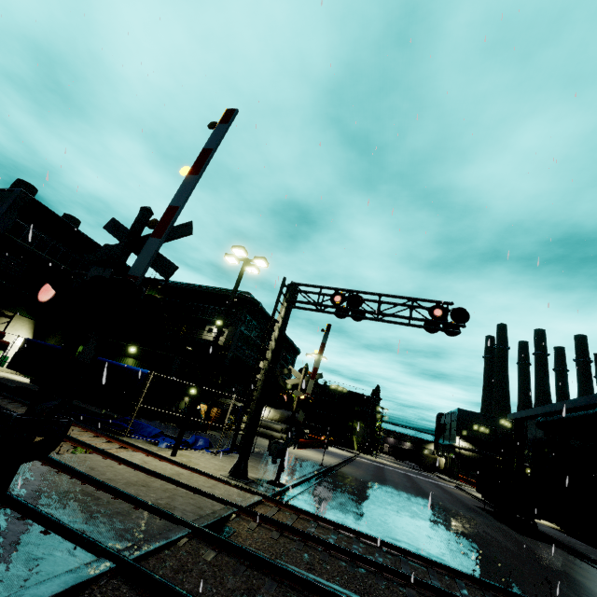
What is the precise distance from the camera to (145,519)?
251 inches

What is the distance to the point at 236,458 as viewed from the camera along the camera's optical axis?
16.4m

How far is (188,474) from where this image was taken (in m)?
10.7

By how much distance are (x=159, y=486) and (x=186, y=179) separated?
27.9 feet

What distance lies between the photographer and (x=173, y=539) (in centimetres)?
583

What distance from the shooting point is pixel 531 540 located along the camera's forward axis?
18.5 meters

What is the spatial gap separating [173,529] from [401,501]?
18134 mm

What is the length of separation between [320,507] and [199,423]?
15045 millimetres

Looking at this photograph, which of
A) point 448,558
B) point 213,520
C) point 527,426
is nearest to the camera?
point 213,520

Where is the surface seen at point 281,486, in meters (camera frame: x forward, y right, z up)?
(12.38, -0.72, -7.80)

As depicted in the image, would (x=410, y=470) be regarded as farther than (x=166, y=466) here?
Yes

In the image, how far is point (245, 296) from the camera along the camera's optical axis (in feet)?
111

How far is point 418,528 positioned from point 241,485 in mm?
8830

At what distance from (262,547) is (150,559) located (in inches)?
118

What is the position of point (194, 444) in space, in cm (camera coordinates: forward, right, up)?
(1697, -591, -830)

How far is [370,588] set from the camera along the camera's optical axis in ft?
21.6

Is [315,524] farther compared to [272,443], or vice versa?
[272,443]

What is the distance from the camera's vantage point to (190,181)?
4.86 m

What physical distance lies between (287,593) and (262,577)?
0.55 meters

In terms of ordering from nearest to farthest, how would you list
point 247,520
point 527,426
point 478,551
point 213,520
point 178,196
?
1. point 178,196
2. point 213,520
3. point 247,520
4. point 478,551
5. point 527,426

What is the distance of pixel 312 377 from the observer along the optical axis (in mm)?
14328

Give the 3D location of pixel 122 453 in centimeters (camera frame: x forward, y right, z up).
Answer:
(1089, -642, -567)
